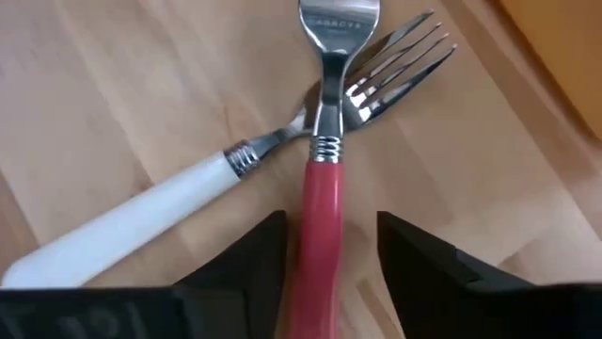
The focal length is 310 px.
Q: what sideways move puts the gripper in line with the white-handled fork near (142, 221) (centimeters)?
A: left by 6.5 centimeters
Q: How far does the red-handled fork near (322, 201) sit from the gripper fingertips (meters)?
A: 0.018 meters
